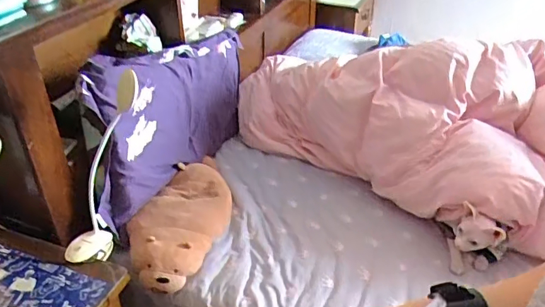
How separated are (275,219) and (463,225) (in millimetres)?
471

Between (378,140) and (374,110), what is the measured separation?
0.081 m

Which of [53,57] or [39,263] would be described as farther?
[53,57]

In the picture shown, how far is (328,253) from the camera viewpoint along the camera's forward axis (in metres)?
1.183

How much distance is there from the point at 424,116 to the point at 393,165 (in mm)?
151

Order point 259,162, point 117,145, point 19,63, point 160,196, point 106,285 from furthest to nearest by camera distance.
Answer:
1. point 259,162
2. point 160,196
3. point 117,145
4. point 106,285
5. point 19,63

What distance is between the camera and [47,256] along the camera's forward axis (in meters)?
1.025

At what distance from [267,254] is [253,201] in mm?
187

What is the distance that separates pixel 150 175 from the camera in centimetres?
119.3

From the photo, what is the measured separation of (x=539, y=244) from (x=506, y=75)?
472mm

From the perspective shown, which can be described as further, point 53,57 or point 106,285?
point 53,57

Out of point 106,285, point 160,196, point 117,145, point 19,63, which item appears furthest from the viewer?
point 160,196

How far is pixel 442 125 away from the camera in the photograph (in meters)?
1.245

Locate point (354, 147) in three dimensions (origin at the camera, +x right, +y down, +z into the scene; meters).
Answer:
(0.246, -0.018, 1.428)

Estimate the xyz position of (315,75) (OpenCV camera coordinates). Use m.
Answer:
(0.126, -0.230, 1.410)

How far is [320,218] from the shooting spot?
130.0 cm

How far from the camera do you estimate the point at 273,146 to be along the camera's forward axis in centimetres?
149.7

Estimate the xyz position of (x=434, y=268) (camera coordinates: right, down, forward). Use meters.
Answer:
(0.405, 0.288, 1.196)

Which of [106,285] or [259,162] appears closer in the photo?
[106,285]

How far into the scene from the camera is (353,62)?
4.568ft

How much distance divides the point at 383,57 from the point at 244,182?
539 millimetres

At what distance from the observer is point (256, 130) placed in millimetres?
1498

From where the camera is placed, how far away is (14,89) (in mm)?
892
